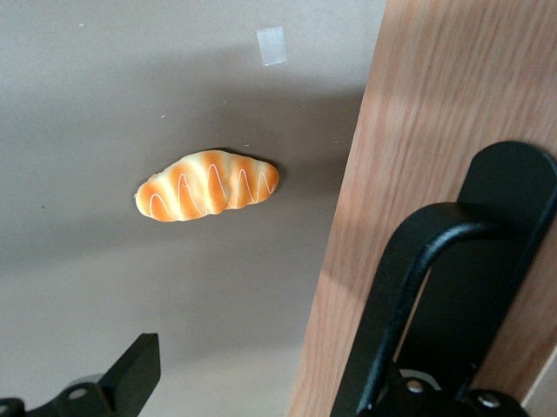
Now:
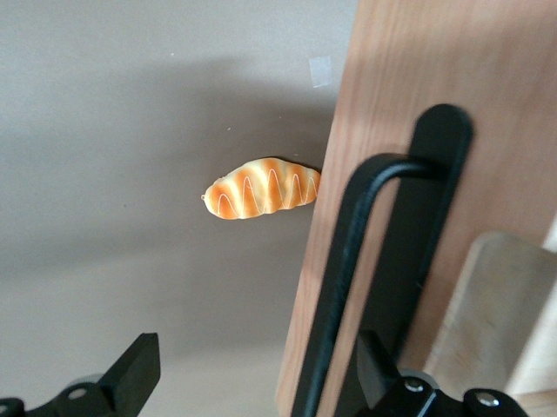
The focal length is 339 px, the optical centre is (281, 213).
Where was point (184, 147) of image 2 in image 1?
[110, 138]
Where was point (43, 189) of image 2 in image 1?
out of view
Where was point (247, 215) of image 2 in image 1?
[186, 216]
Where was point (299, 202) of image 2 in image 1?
[250, 201]
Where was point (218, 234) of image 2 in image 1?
[160, 236]
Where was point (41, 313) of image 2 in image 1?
out of view
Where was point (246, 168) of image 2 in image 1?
[183, 163]
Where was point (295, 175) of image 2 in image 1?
[242, 171]
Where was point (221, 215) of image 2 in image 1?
[155, 217]
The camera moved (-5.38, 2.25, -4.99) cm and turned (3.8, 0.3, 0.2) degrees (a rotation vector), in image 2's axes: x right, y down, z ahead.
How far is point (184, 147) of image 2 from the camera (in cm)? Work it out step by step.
Match in image 1: (110, 138)
Lens distortion: small
Corrected for the turn = (110, 138) rotated by (-3.8, -0.3, -0.2) degrees = (110, 162)
Disparity in x = 110 - 184 = -74 px
Pixels from centre = 110 - 281 = -171 px
Depth = (focal length × move right - pixels from centre × move ahead) / disparity = (339 × (-5.38) - (-171) × (-4.99)) / (-74) = (-1823.82 - 853.29) / (-74) = -2677.11 / (-74) = 36.2 cm
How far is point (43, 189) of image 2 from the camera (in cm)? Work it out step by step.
Match in image 1: out of view, so can't triangulate
Estimated depth ≈ 32.8 cm
